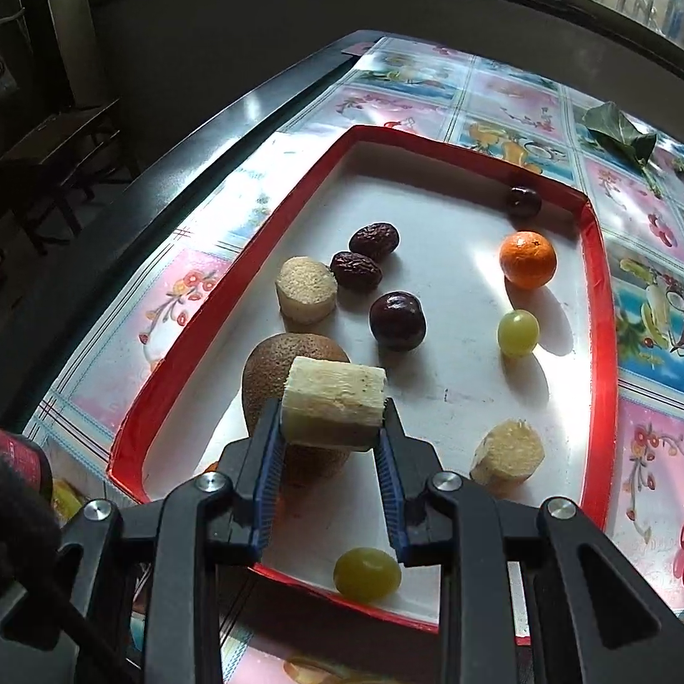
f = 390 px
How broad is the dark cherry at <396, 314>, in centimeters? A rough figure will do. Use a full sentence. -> The dark cherry at <396, 314> is approximately 3 centimeters in width.
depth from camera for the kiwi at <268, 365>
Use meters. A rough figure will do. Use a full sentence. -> The distance between the lens and the kiwi at <268, 365> is 0.14 meters.
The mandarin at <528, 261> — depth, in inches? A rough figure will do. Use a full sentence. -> From where the picture was taken, the mandarin at <528, 261> is about 8 inches away.
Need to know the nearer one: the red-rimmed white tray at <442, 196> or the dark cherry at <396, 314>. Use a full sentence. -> Between the dark cherry at <396, 314> and the red-rimmed white tray at <442, 196>, the nearer to the camera turns out to be the dark cherry.
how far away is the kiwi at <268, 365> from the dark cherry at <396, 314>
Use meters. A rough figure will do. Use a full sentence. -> distance from the dark cherry at <396, 314> to the kiwi at <268, 365> is roughly 0.07 meters
